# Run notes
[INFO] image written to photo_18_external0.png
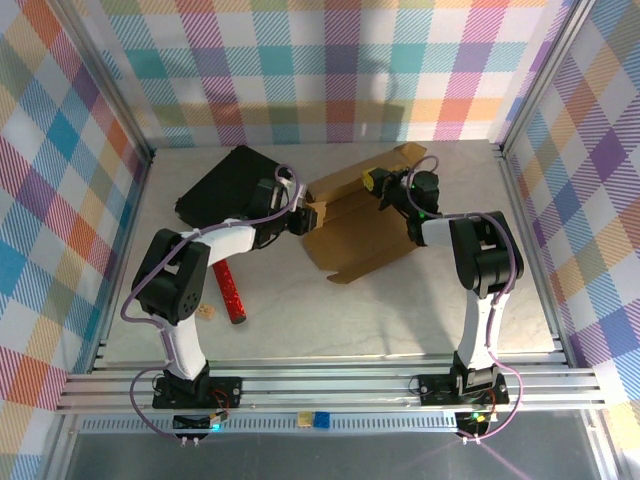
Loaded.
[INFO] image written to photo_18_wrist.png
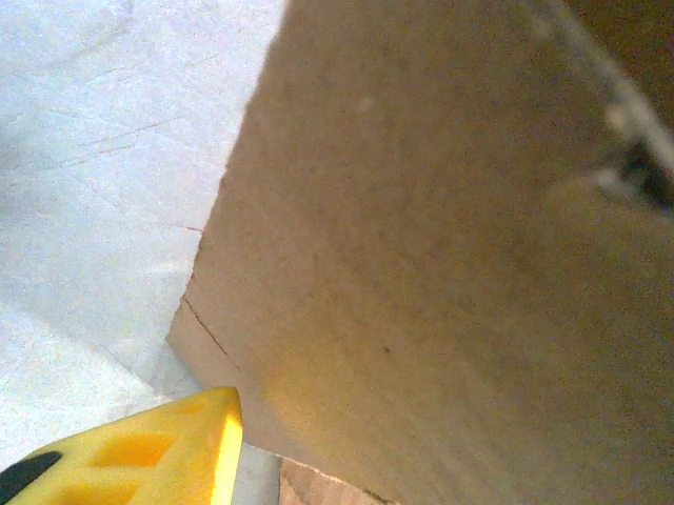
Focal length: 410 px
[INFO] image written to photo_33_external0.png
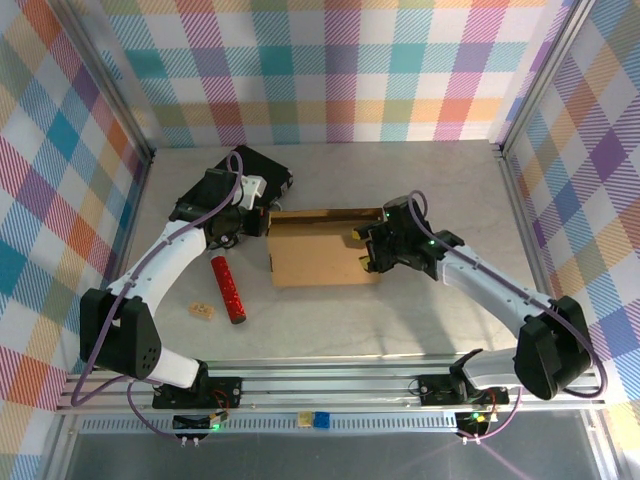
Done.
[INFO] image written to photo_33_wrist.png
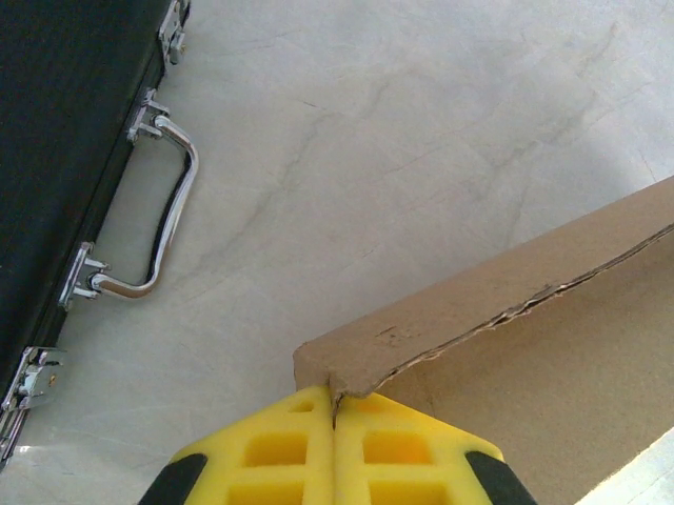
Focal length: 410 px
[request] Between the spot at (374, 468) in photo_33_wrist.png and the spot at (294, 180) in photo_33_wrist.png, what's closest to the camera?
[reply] the spot at (374, 468) in photo_33_wrist.png
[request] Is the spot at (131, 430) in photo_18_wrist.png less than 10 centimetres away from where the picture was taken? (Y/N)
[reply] Y
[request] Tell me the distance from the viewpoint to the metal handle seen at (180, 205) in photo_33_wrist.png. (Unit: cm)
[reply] 24.5 centimetres
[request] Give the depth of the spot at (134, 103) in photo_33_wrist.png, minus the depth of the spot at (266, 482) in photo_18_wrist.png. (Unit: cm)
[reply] 6.7 centimetres
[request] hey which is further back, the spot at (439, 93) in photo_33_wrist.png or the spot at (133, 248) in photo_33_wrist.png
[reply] the spot at (439, 93) in photo_33_wrist.png
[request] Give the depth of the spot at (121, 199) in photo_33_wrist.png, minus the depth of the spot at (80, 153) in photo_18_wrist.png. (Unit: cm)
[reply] 6.5 centimetres
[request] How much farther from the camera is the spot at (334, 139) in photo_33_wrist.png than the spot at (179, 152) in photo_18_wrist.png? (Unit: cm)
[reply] 10.2 centimetres
